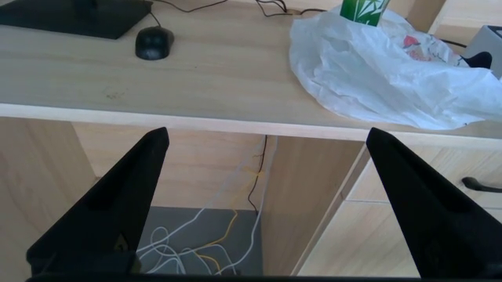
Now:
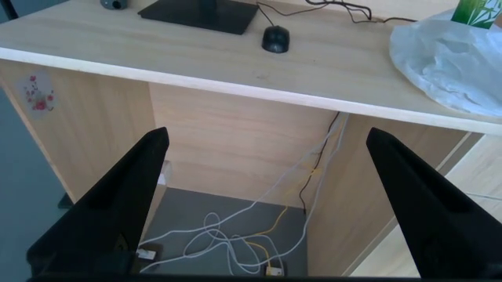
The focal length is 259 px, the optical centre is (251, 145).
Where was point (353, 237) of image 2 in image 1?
[290, 245]
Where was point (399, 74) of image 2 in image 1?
[295, 76]
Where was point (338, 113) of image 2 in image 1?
hidden
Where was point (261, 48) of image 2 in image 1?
[134, 55]
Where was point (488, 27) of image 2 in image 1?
[375, 20]
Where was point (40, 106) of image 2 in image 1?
out of view
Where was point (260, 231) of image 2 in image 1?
[212, 240]
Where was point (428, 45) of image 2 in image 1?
[317, 43]
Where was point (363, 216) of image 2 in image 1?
[296, 224]
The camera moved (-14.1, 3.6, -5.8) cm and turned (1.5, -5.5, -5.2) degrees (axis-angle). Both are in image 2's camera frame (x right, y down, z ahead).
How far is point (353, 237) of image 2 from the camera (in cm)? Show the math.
Same point in image 1: (290, 245)
Lens distortion: small
Corrected for the turn = (290, 245) rotated by (-1.5, 5.5, 5.2) degrees = (307, 259)
Shift in x = 307 - 353 = -46 px
Pixels from centre = 307 - 251 = 56 px
Depth = (focal length * move right - pixels from centre * move ahead) / shift = (259 * (-14.1) - 56 * (-5.8)) / (-46) = (-3651.9 - (-324.8)) / (-46) = -3327.1 / (-46) = 72.3 cm
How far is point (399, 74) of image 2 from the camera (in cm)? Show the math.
Same point in image 1: (295, 76)
Lens distortion: small
Corrected for the turn = (295, 76) rotated by (-1.5, 5.5, 5.2) degrees = (327, 87)
Shift in x = 327 - 399 = -72 px
Pixels from centre = 327 - 251 = 76 px
Depth = (focal length * move right - pixels from centre * move ahead) / shift = (259 * (-14.1) - 76 * (-5.8)) / (-72) = (-3651.9 - (-440.8)) / (-72) = -3211.1 / (-72) = 44.6 cm
